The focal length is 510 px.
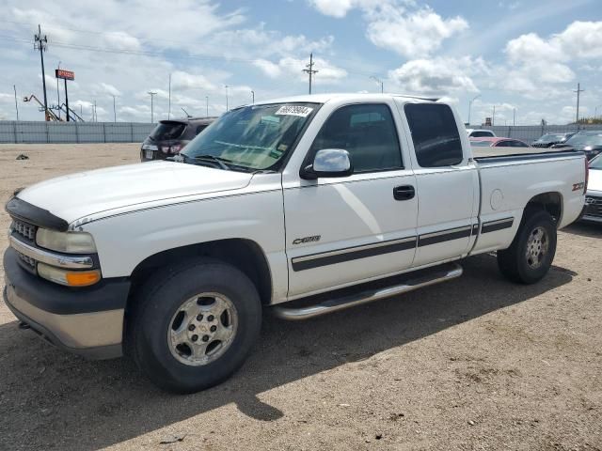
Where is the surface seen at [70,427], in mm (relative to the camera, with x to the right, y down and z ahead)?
(-1344, 1180, 2994)

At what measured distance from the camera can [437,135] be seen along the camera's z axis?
4.61 meters

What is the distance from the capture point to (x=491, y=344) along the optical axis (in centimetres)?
414

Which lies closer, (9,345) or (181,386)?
(181,386)

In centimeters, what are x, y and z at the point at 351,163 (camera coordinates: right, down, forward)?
(38, -46, 386)

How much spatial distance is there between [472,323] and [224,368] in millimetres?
2340

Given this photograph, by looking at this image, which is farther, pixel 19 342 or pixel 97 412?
pixel 19 342

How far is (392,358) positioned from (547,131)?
47962mm

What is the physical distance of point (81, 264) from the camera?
9.32 feet

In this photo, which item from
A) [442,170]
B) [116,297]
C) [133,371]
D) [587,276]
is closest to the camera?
[116,297]

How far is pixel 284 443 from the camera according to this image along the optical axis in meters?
2.86

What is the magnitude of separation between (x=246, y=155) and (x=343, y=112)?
2.73ft

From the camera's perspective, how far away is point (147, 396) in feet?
11.0

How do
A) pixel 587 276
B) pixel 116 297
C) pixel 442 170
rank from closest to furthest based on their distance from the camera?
pixel 116 297 → pixel 442 170 → pixel 587 276

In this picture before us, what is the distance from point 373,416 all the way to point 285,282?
1058 millimetres

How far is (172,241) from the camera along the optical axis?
10.1 feet

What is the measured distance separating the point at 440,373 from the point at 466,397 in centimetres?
34

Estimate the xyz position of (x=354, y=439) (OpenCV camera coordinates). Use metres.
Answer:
(0.30, 1.21, 2.90)

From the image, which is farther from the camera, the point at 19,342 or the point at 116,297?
the point at 19,342

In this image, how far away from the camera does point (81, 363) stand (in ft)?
12.3

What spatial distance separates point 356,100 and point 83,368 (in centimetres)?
288

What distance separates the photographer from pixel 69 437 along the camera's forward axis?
2908 millimetres

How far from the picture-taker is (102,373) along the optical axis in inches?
143
